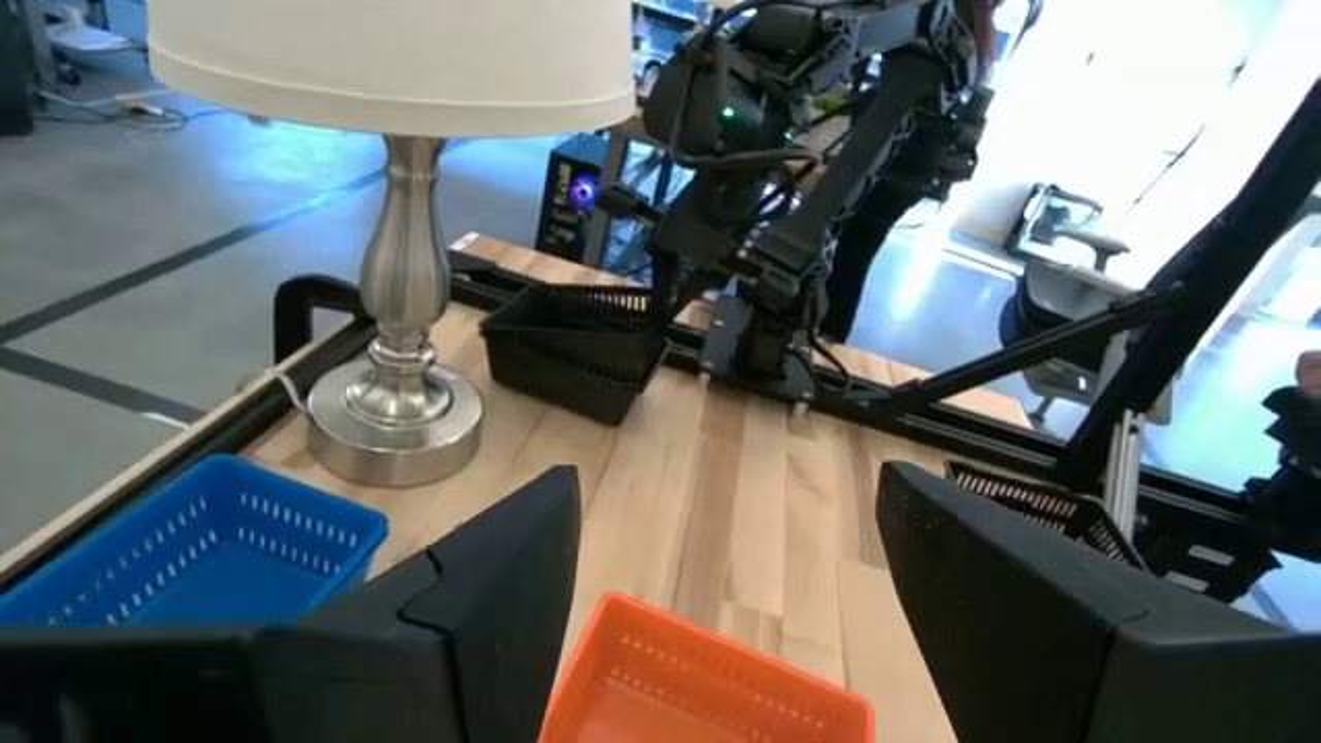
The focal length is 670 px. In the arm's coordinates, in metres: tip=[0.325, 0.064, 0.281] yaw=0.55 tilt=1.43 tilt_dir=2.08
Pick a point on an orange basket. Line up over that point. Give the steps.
Orange basket: pixel (663, 682)
Spot straight below the gripper: below the image
Gap right in the image ≈ 0.054 m
Gap up in the image ≈ 0.163 m
Image right, in the arm's axes = (cos(yaw), sin(yaw)) = (cos(0.55), sin(0.55)) = (0.853, 0.523)
Image up, in the arm's axes = (-sin(yaw), cos(yaw)) = (-0.523, 0.853)
Move = gap right * image right + gap up * image up = 0.054 * (0.853, 0.523) + 0.163 * (-0.523, 0.853) = (-0.039, 0.167) m
Goal = tip + move = (0.325, 0.064) + (-0.039, 0.167) = (0.286, 0.231) m
Length of the move = sqrt((-0.039)^2 + 0.167^2) = 0.171 m
Lined up already (within 0.02 m)? 0.171 >= 0.02, so no
